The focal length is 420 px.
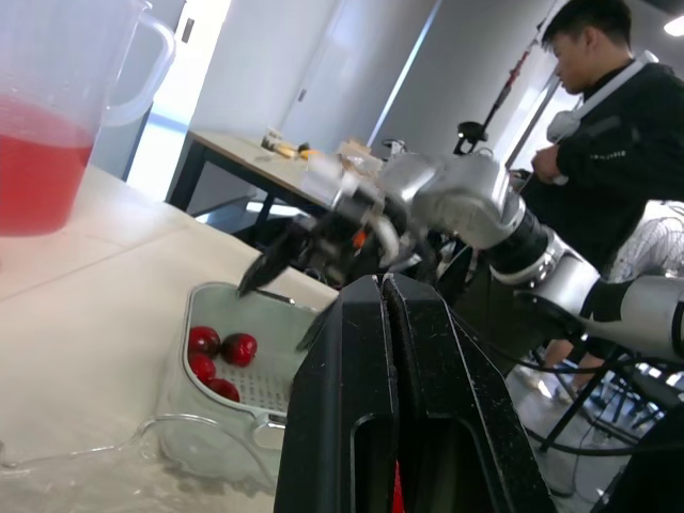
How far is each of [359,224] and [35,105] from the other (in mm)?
338

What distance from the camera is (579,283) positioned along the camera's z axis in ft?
1.214

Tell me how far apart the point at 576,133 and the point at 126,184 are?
95.6cm

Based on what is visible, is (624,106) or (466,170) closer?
(466,170)

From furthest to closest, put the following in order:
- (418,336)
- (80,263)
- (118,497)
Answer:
(80,263)
(118,497)
(418,336)

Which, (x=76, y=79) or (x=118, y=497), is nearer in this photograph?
(x=118, y=497)

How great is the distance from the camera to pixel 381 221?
1.015 ft

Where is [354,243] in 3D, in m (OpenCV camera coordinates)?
(0.009, -0.011, 0.313)

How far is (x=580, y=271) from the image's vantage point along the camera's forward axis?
1.226 feet

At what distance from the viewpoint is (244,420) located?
258 mm

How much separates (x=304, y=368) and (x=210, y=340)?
12.22 inches

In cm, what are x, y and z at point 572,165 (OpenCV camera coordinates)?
(53.1, -21.5, 96.2)

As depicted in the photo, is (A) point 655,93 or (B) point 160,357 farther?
(A) point 655,93

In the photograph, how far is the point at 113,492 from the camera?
24.3 centimetres

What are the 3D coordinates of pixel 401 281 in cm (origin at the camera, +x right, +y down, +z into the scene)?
(1.1, 0.5, 8.1)

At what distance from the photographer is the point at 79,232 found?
1.613 ft

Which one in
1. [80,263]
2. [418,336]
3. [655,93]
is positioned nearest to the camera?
[418,336]

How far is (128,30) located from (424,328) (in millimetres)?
512

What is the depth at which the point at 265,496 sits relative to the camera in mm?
288

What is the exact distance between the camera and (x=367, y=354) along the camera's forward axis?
0.063 meters

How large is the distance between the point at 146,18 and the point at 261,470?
478mm

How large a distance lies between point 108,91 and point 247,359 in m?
0.331

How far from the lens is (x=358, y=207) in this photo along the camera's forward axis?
308 mm
